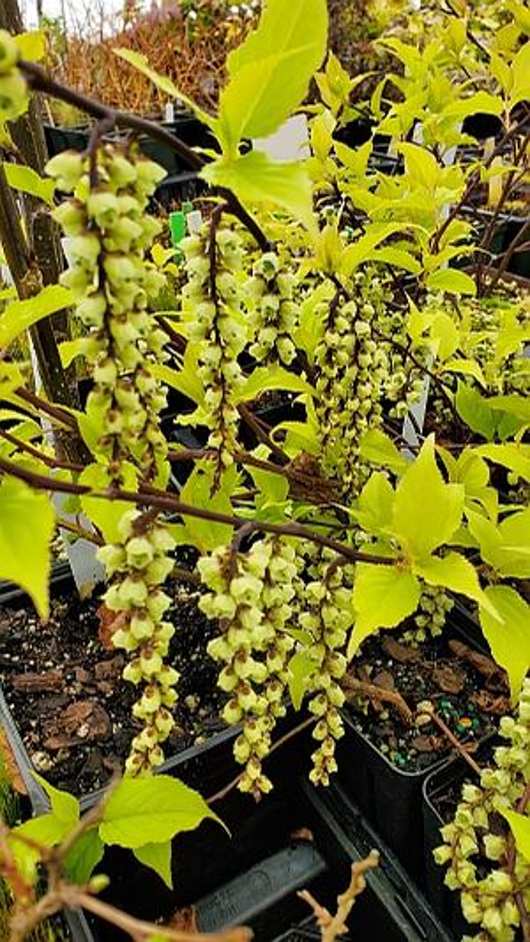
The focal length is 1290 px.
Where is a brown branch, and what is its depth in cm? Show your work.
Pixel: (140, 128)
Edge pixels: (20, 60), (269, 243)
Span in the image = √((269 - 20)² + (243 - 60)²) = 309 px
Real span ≈ 11.3 cm
Distance from the camera = focal length · real span / span in the image = 1290 · 11.3 / 309 = 47.2 cm
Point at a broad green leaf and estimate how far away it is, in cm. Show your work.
Pixel: (426, 506)
Edge pixels: (421, 559), (430, 435)
Span in the image = √((430 - 421)² + (559 - 435)²) = 124 px
Real span ≈ 5.6 cm
Distance from the camera = focal length · real span / span in the image = 1290 · 5.6 / 124 = 58.3 cm
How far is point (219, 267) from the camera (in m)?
0.542
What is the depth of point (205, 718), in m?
0.793
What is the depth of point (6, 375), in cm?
57.0
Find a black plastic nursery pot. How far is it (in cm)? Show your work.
Pixel: (391, 780)
Edge pixels: (380, 833), (458, 607)
Span in the image = √((458 - 380)² + (833 - 607)²) = 239 px
Real span ≈ 13.9 cm
Distance from the camera = focal length · real span / span in the image = 1290 · 13.9 / 239 = 75.0 cm
